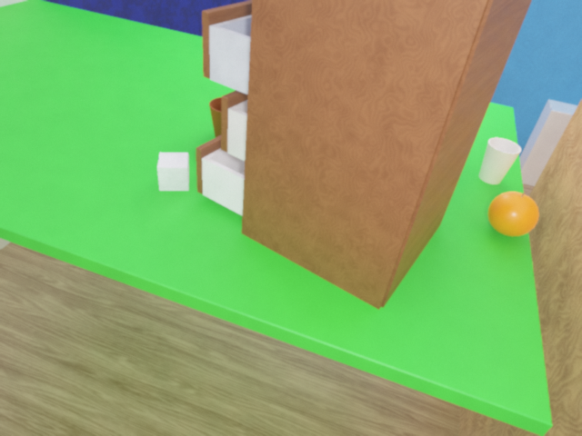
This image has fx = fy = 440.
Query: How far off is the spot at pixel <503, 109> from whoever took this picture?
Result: Its depth is about 4.3 feet.
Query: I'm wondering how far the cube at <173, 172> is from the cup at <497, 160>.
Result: Approximately 2.2 feet.
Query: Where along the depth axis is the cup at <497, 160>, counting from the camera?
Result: That's 3.0 feet.
